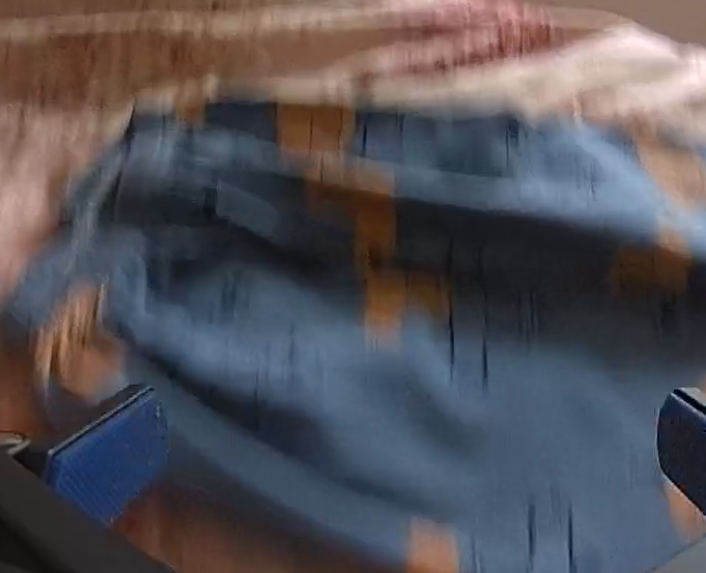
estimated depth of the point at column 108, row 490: 12 cm
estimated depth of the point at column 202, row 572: 18 cm
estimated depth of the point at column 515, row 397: 22 cm
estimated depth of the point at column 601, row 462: 20 cm
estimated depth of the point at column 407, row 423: 21 cm
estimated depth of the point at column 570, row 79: 48 cm
